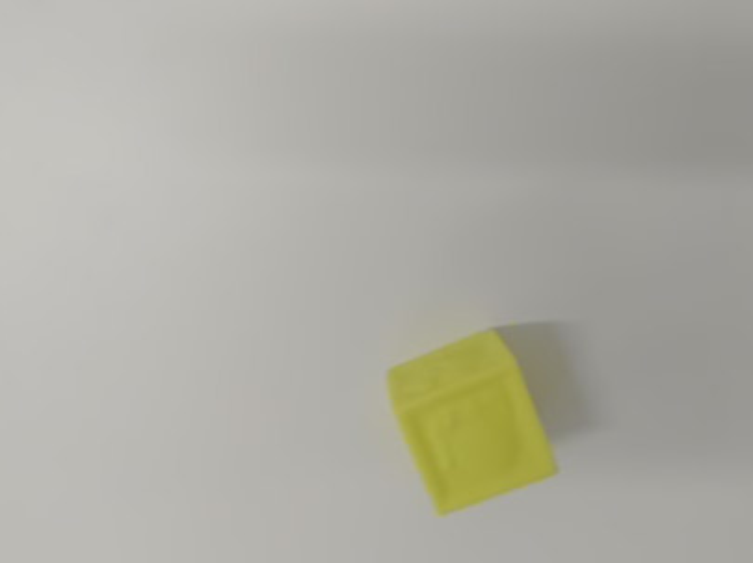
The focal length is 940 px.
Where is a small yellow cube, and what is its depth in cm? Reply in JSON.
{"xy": [462, 402], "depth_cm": 38.9}
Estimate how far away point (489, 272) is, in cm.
42.2
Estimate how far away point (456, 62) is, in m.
0.40
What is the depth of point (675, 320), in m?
0.43
